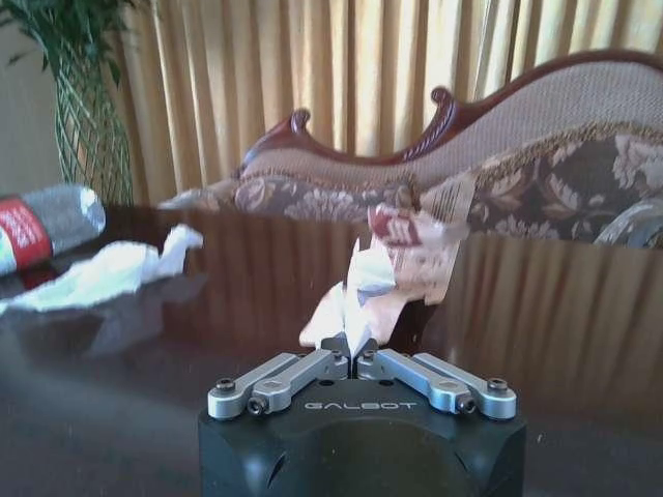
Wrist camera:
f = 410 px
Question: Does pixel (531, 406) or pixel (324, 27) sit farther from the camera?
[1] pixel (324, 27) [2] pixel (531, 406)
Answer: 1

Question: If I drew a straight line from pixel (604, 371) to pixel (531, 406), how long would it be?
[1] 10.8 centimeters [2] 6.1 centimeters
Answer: 2

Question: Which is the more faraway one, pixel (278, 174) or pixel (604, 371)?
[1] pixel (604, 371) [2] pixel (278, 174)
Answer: 2

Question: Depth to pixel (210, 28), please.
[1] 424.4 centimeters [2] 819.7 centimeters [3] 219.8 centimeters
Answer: 3

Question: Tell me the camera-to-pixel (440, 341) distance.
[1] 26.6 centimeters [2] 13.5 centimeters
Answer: 1

